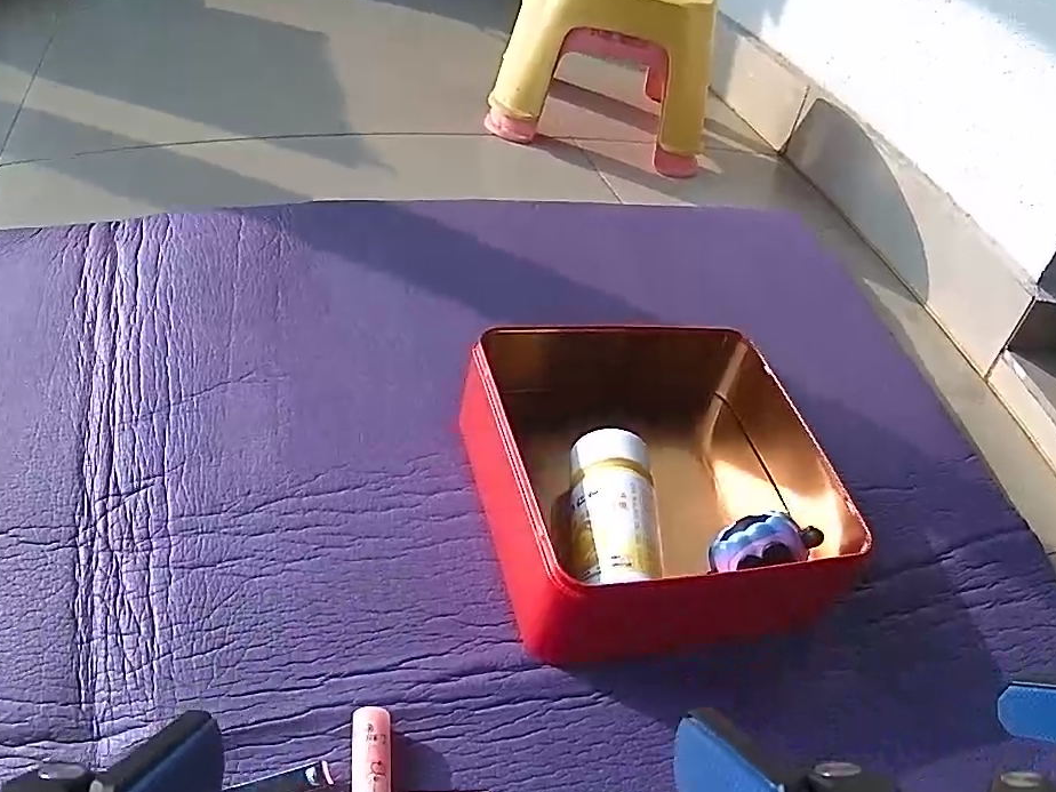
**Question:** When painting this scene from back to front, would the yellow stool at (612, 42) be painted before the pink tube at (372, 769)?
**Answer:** yes

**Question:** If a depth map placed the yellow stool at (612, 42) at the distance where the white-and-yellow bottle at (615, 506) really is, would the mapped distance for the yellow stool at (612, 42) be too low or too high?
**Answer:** too low

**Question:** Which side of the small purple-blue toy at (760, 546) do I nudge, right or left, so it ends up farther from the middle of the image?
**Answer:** left

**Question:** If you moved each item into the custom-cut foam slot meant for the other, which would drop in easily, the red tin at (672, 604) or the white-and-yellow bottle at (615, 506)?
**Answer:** the white-and-yellow bottle

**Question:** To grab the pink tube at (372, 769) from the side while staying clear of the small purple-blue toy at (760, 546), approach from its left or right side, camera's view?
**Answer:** left

